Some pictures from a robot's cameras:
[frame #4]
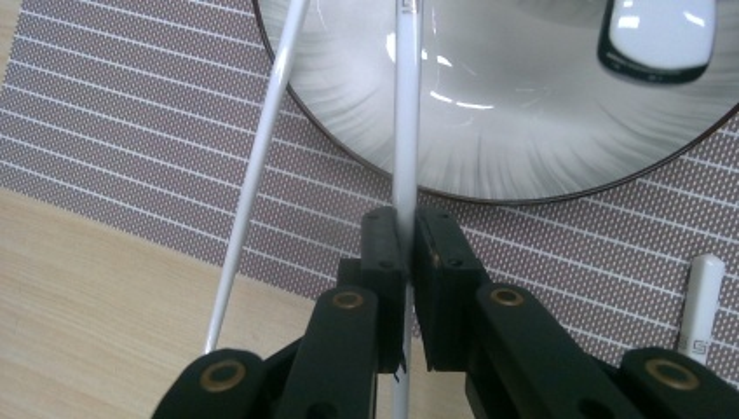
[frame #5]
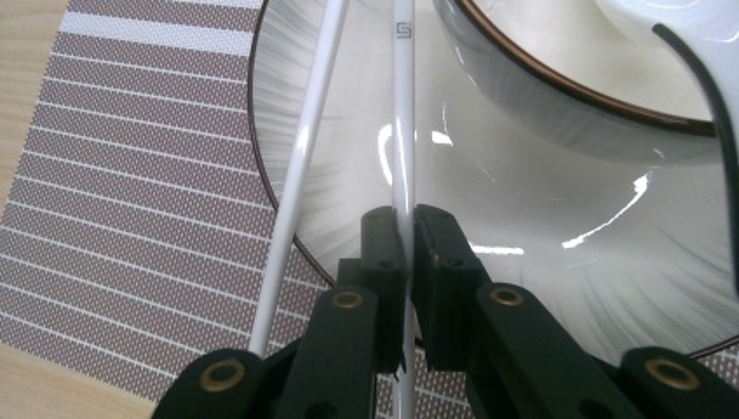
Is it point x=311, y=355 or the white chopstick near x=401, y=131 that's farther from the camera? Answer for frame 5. the white chopstick near x=401, y=131
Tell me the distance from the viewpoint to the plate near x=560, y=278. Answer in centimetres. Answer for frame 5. 12.0 cm
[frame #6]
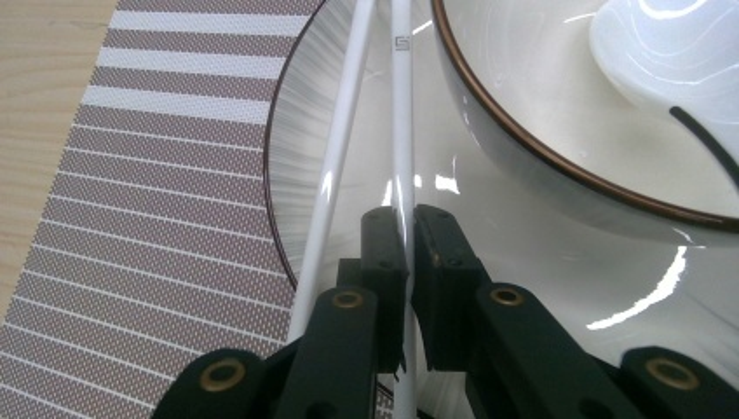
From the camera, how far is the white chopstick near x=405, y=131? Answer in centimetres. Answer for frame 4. 9.3 cm
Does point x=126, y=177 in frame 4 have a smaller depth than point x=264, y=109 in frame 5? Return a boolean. false
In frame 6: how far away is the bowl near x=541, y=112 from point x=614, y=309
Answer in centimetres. 6.7 cm
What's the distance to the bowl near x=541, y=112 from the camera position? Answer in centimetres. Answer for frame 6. 12.7 cm
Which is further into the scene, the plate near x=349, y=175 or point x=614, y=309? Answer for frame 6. the plate near x=349, y=175
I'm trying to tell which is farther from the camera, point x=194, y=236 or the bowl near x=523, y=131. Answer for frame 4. point x=194, y=236
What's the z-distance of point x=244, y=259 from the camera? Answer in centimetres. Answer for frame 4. 17.4 cm
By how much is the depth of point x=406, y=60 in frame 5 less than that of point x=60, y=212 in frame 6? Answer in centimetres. 9.6 cm
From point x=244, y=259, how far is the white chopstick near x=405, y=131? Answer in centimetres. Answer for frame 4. 11.2 cm
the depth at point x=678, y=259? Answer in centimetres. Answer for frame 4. 14.5 cm
